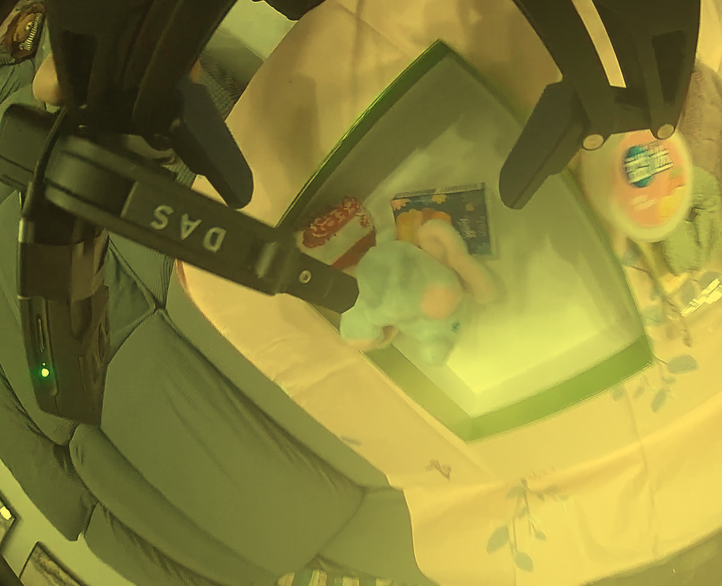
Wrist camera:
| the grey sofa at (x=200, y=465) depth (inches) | 19.6 |
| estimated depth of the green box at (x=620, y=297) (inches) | 7.6 |
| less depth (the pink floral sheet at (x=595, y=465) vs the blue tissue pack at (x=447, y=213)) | blue tissue pack |
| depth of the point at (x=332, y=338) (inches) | 14.3 |
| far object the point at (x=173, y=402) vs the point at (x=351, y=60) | point at (x=173, y=402) |
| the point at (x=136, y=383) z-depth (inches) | 19.7 |
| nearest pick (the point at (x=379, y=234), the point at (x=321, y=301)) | point at (x=321, y=301) |
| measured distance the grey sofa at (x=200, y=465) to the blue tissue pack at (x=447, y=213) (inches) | 25.7 |
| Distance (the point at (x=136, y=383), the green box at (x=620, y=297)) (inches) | 31.4 |
